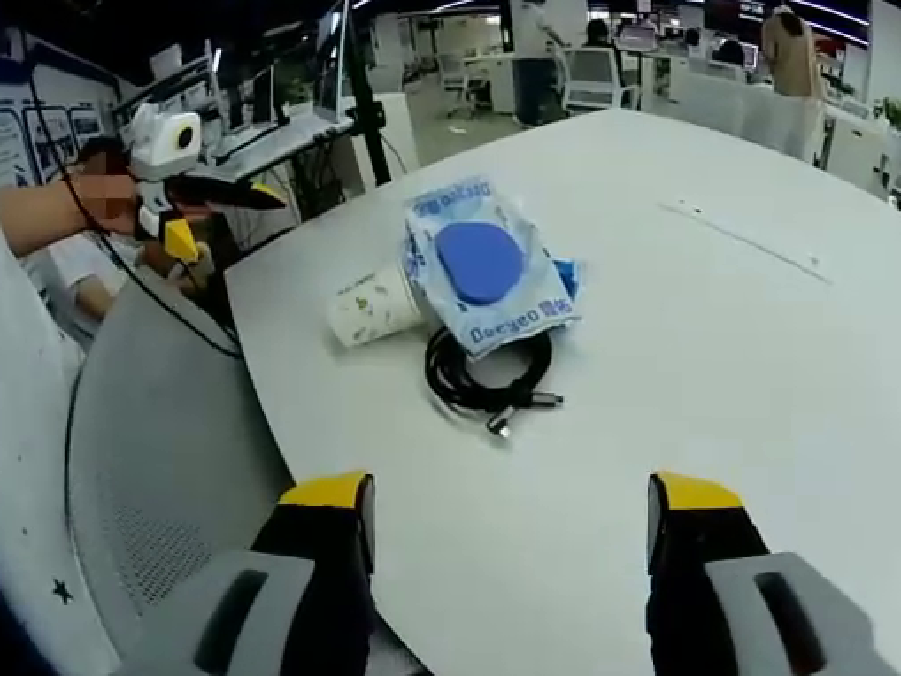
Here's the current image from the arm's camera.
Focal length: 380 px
the cup at (374, 308) width across: 0.055 m.
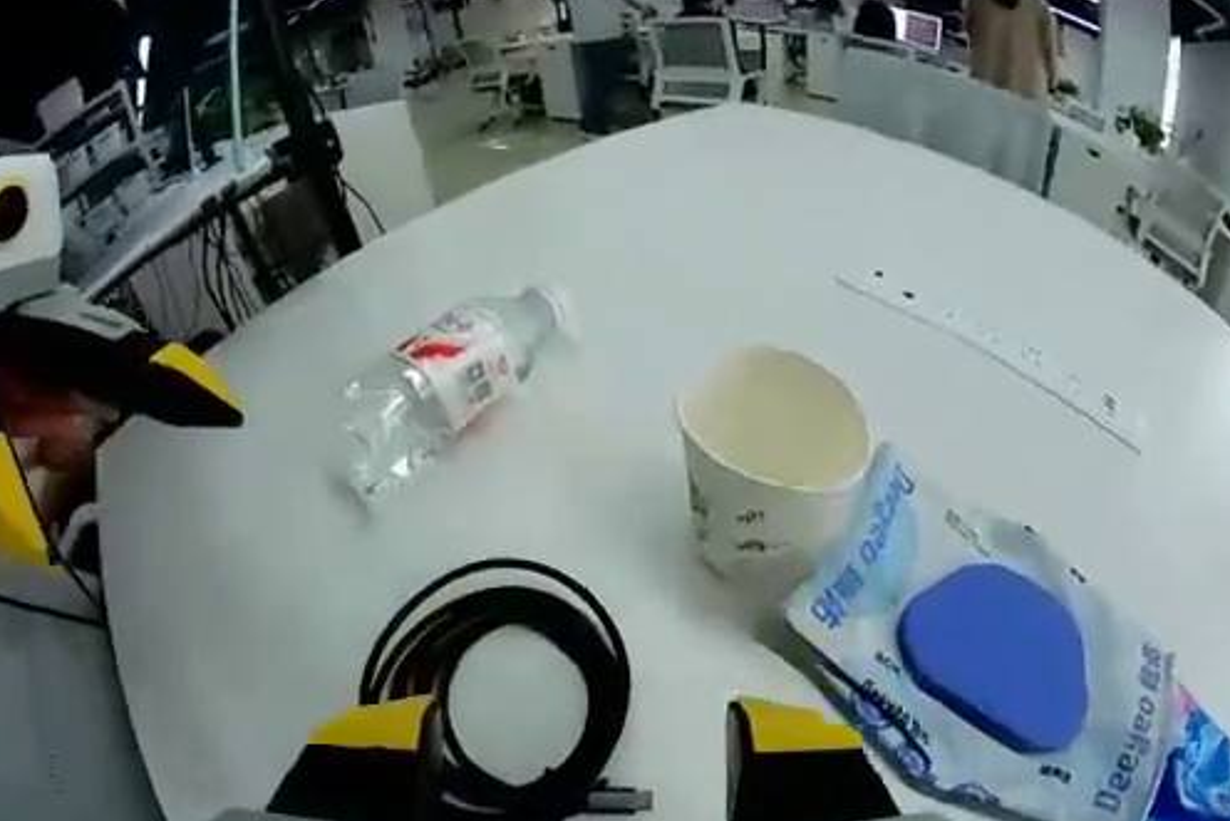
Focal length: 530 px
the bottle at (410, 405) width across: 0.057 m.
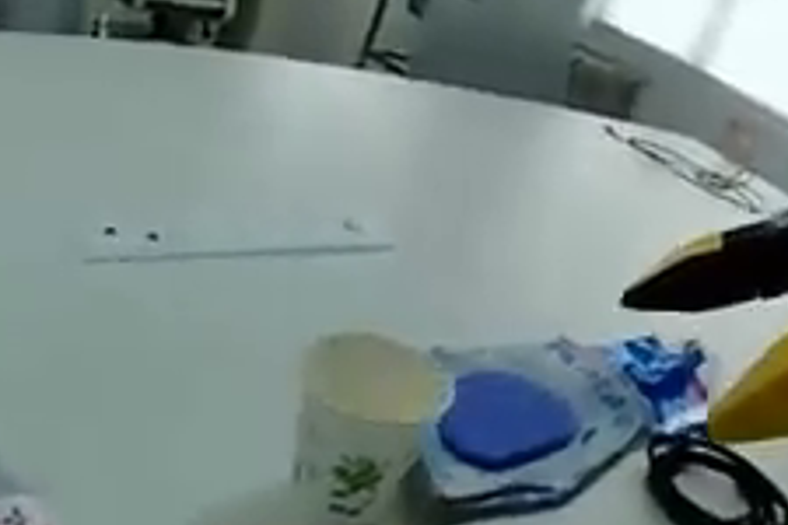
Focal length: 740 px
the white paper cup at (372, 390) width across: 0.057 m.
